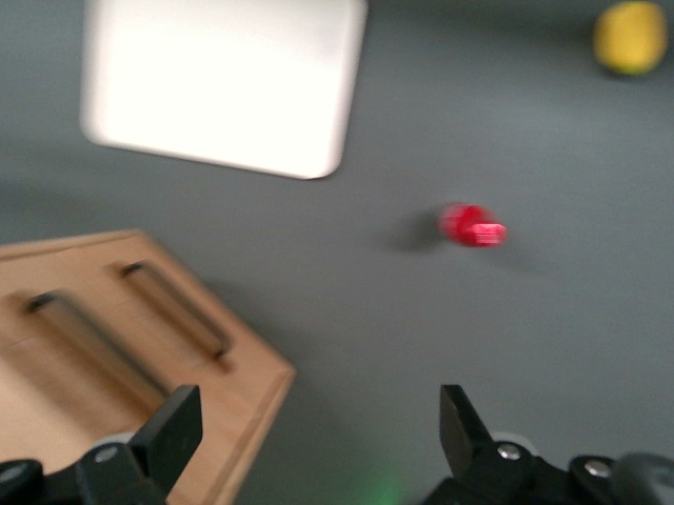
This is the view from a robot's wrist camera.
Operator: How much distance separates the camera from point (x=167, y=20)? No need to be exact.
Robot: 58 cm.
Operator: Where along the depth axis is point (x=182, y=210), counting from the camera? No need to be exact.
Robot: 63 cm.
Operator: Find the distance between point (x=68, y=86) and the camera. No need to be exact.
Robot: 61 cm.
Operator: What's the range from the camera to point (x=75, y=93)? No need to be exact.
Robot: 61 cm.
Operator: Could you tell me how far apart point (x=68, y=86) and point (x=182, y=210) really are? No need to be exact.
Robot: 25 cm.
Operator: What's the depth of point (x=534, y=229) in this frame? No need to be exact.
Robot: 59 cm.
